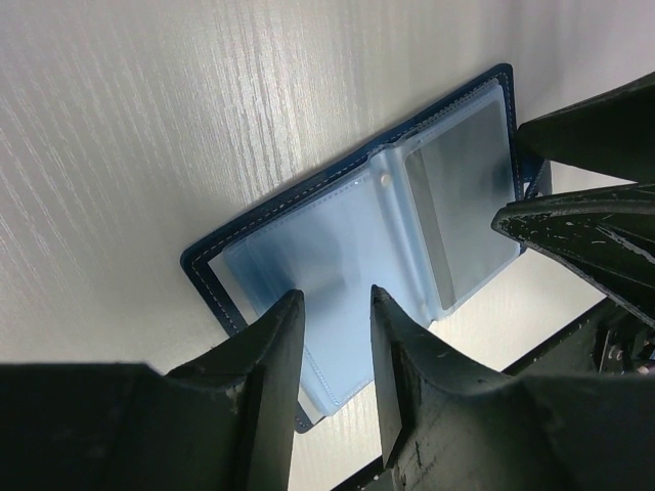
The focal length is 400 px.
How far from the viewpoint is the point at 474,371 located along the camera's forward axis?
73 millimetres

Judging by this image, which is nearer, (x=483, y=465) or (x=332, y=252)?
(x=483, y=465)

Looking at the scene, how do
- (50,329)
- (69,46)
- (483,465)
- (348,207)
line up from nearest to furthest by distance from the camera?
1. (483,465)
2. (69,46)
3. (50,329)
4. (348,207)

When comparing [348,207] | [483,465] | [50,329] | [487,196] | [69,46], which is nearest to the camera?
[483,465]

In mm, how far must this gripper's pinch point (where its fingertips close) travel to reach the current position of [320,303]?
12

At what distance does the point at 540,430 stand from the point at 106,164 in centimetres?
11.6

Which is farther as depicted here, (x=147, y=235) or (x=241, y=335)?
(x=147, y=235)

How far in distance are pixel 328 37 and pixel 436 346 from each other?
0.101 metres

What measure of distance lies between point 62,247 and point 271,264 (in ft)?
0.206

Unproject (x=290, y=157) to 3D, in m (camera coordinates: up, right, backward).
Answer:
(0.030, -0.015, -0.136)

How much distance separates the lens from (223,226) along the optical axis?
0.434 feet

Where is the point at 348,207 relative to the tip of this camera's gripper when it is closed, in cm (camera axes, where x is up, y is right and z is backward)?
(3.4, 0.5, -0.2)

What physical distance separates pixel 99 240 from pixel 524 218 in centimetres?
14.5

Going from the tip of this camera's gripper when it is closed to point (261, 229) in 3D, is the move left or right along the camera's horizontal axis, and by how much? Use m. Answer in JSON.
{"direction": "left", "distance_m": 0.025}

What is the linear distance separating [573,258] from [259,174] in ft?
0.403

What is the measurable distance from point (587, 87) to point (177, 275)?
22.4 cm

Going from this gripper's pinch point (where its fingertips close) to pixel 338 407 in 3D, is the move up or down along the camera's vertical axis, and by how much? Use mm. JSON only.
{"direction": "down", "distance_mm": 56}

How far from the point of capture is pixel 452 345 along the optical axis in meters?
0.231

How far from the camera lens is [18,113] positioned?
0.313 feet

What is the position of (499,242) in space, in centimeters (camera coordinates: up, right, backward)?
(0.2, 8.6, -20.4)

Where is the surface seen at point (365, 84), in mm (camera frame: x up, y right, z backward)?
(57, 12, -141)

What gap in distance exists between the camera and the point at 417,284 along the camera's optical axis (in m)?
0.184

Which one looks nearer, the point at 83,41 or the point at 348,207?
the point at 83,41

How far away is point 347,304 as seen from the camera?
0.545ft

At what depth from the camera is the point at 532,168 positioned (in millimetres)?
197

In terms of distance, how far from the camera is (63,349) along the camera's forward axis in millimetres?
120

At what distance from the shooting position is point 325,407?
181 millimetres
